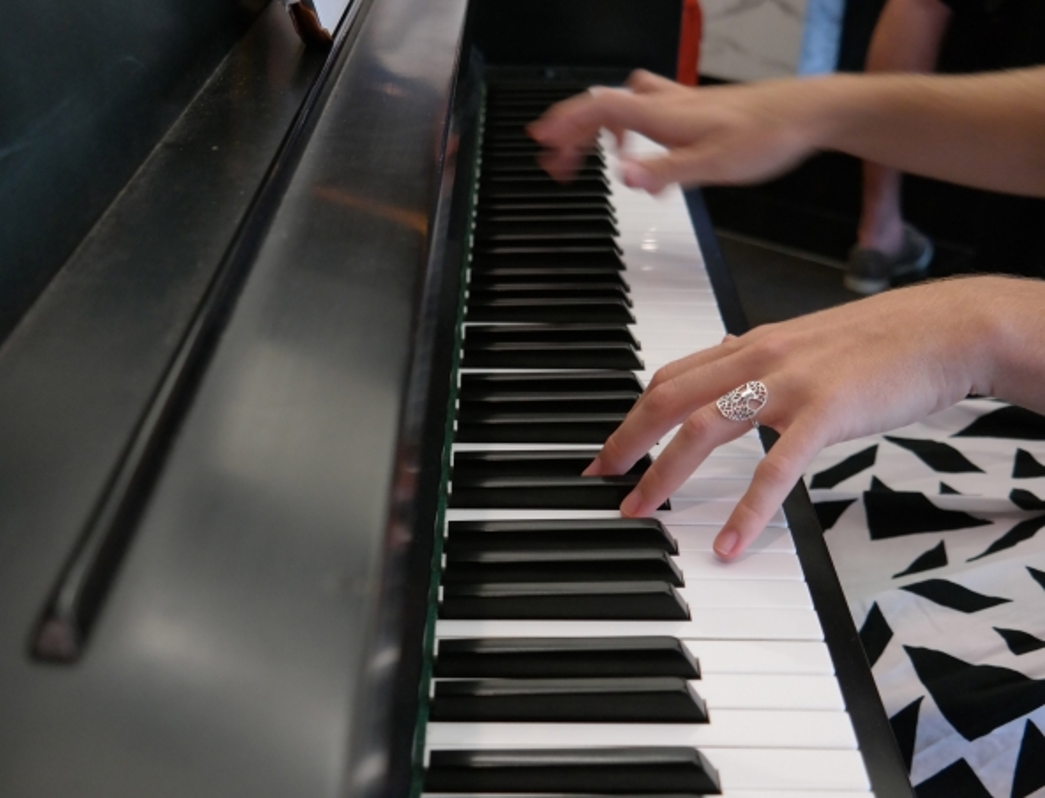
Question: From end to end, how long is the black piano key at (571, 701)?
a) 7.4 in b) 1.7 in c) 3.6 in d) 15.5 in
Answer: c

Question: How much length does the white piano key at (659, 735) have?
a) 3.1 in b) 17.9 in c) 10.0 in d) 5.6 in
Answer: d

